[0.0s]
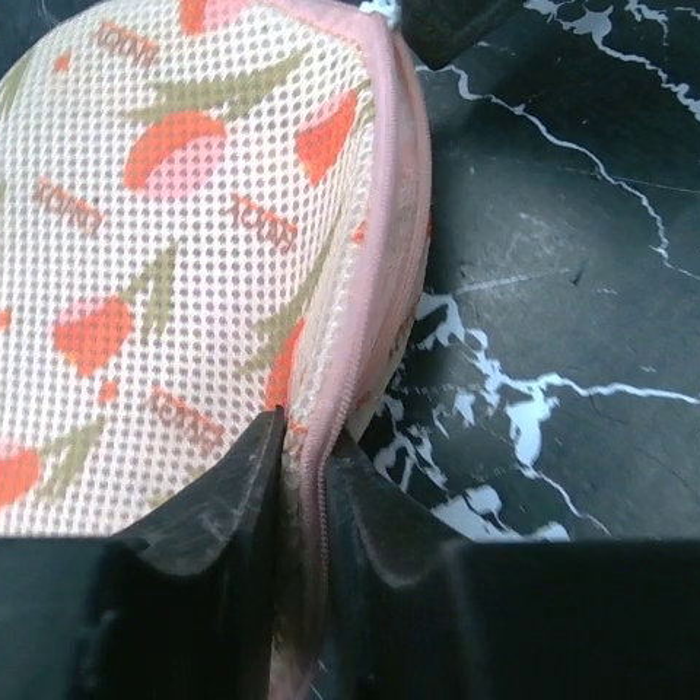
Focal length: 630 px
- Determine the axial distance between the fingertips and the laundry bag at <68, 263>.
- 4.3 centimeters.
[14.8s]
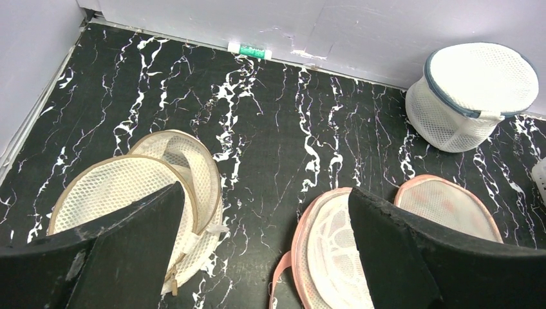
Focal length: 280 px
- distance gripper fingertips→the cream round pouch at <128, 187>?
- 25.2 centimeters.
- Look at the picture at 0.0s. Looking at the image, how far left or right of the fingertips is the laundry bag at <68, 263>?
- Left 6.2 centimeters.
